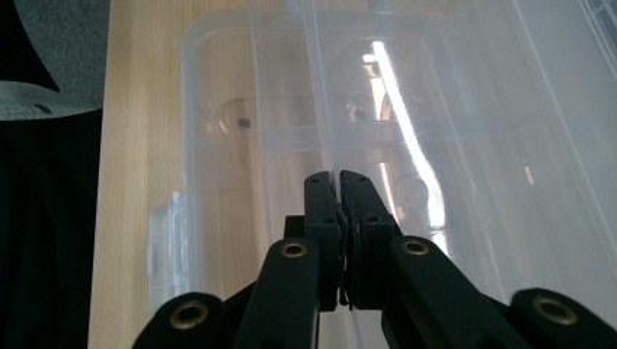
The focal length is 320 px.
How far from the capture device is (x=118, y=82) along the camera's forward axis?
30.7cm

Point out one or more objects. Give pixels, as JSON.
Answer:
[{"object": "box", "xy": [329, 156]}]

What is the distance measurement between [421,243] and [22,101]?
42.3cm

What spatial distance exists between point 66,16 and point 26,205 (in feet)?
3.770

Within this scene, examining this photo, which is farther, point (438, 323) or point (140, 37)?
point (140, 37)

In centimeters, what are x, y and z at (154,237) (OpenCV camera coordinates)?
(-10.3, 4.3, 21.2)

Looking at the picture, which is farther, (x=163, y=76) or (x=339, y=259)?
(x=163, y=76)

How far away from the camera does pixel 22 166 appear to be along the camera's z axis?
0.283 metres

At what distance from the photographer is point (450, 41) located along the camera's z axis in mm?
221

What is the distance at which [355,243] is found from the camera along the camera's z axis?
7.8 centimetres

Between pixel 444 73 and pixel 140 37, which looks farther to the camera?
pixel 140 37

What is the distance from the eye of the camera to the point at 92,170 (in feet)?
1.095

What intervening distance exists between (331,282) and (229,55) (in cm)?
23.0

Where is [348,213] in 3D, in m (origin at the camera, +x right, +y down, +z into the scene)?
(0.011, 0.010, 0.086)

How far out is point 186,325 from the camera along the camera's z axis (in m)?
0.054

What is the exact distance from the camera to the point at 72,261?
275 mm

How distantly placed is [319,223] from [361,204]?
0.046 ft

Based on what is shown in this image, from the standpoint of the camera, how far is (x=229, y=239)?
27.2 centimetres
